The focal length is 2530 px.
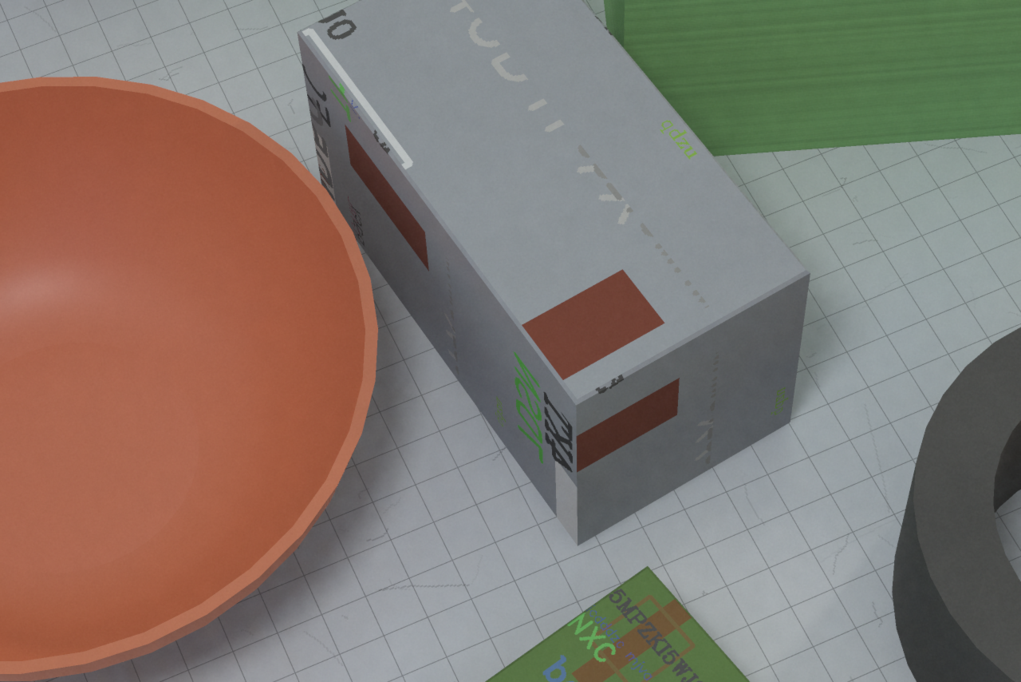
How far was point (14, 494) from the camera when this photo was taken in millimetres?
634

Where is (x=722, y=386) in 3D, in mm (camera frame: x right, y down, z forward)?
(50, 11, 603)

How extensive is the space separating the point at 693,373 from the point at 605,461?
0.031m

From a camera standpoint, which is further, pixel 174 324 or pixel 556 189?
pixel 174 324

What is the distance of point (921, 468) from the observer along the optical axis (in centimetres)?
58.1

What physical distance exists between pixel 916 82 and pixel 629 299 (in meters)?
0.130

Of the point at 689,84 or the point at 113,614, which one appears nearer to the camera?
the point at 113,614

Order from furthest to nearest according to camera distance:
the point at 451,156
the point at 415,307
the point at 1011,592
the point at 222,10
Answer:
the point at 222,10 > the point at 415,307 > the point at 451,156 > the point at 1011,592

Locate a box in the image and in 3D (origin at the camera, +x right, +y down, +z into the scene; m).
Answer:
[557,242], at (0.011, -0.023, 0.588)

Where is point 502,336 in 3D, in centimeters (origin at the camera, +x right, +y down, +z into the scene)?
(-0.2, -0.1, 59.2)

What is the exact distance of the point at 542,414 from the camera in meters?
0.596

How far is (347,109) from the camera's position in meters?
0.617

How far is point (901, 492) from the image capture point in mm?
632

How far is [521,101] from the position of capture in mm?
609

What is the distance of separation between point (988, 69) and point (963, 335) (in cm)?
7.0

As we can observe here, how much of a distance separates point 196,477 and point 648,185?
0.451ft

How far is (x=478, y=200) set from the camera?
595mm

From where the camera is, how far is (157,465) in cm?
63.7
